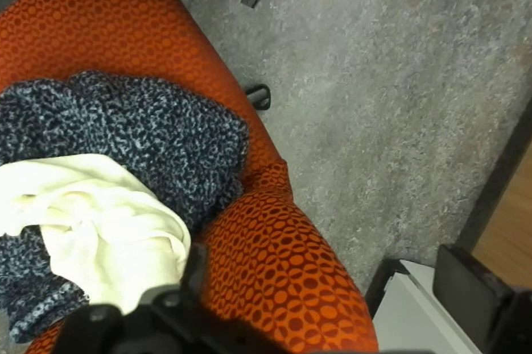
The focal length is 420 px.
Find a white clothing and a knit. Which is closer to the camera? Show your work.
White clothing: at (119, 239), depth ≈ 55.0 cm
Knit: at (158, 125), depth ≈ 60.5 cm
Comparison: 55.0 < 60.5
Closer: white clothing
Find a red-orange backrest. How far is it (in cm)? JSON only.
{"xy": [295, 273], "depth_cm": 38.2}
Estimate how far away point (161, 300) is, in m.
0.115
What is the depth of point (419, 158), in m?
1.317
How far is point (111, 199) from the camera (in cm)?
56.3
